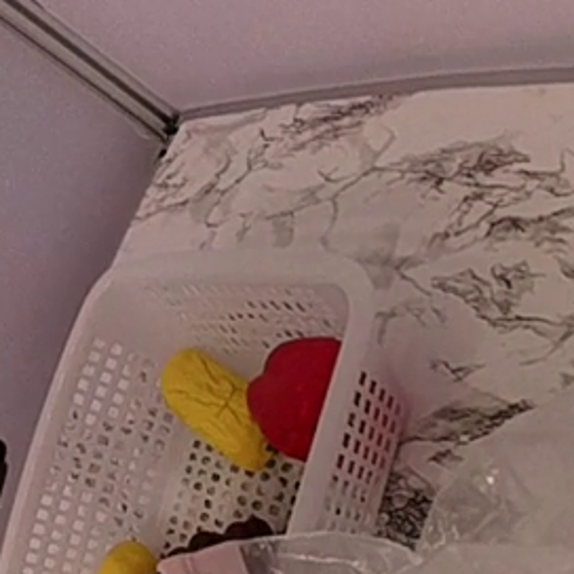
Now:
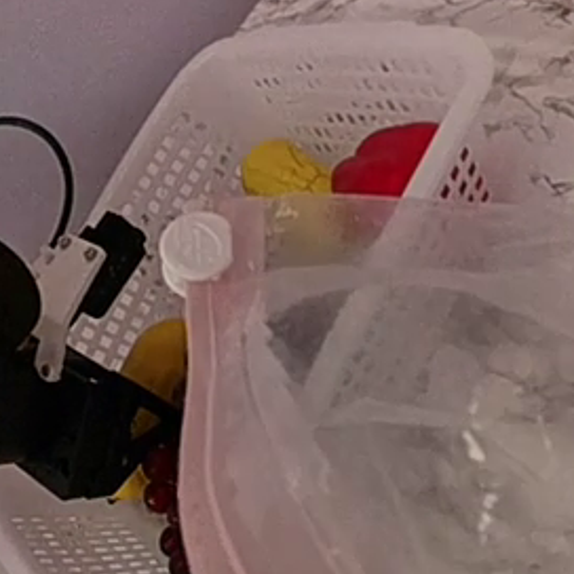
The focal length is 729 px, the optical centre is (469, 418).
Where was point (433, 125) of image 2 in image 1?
[333, 344]
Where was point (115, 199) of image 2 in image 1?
[49, 433]
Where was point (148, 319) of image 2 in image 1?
[102, 539]
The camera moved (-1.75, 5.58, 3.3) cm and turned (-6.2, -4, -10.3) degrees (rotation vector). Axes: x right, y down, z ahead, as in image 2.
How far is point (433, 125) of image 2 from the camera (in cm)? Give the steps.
Match in image 1: (333, 344)
Lens distortion: too large to triangulate
Depth by eye ≈ 35.2 cm
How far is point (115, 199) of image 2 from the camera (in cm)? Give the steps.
Match in image 1: (49, 433)
Lens distortion: too large to triangulate
Depth by eye ≈ 42.0 cm
